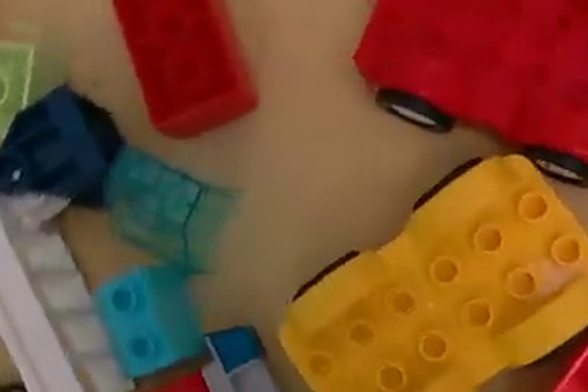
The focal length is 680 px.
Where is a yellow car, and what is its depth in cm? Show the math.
Position in the image: (491, 278)
Edges: (394, 240), (496, 374)
Apparent span = √((496 − 394)² + (374 − 240)²) = 168 px
Real span ≈ 5.1 cm
Depth = focal length × real span / apparent span = 680 × 5.1 / 168 = 20.6 cm
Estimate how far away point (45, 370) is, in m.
0.209
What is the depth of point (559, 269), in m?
0.197
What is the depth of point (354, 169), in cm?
23.2
